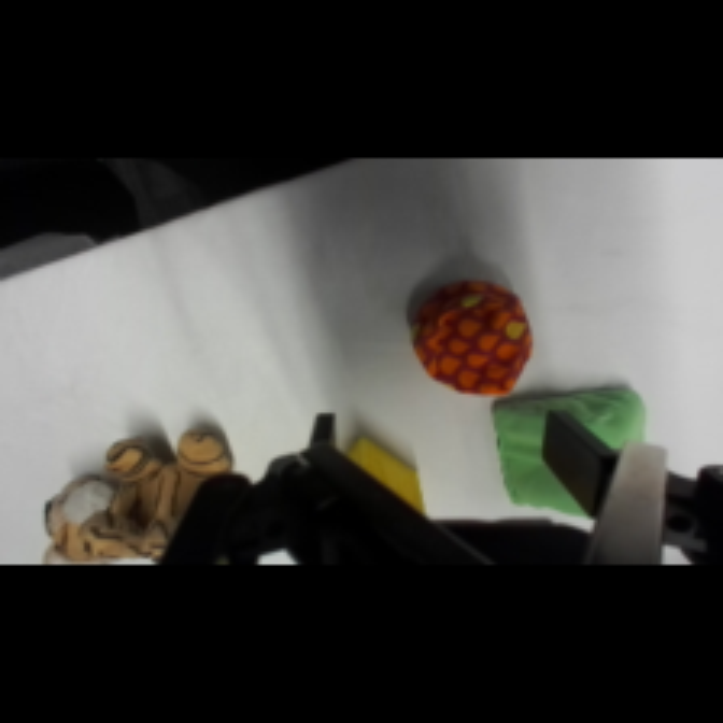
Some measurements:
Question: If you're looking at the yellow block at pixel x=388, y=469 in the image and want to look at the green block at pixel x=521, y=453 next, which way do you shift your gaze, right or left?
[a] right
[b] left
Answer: a

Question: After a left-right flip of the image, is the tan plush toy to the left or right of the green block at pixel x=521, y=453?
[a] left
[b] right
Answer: b

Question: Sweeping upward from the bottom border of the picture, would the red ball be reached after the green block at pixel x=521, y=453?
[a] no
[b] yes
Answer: b

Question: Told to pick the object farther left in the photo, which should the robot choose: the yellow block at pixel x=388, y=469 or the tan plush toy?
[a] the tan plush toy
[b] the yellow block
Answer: a

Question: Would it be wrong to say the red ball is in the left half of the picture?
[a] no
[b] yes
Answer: b

